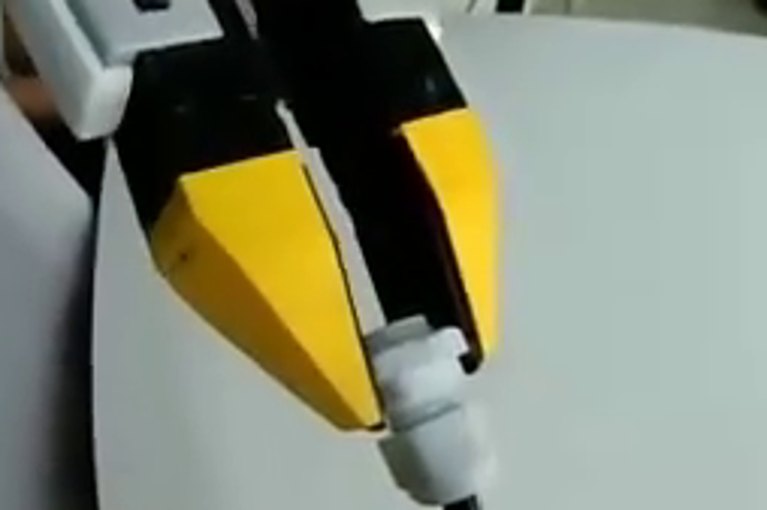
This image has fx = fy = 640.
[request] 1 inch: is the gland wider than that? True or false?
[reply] false
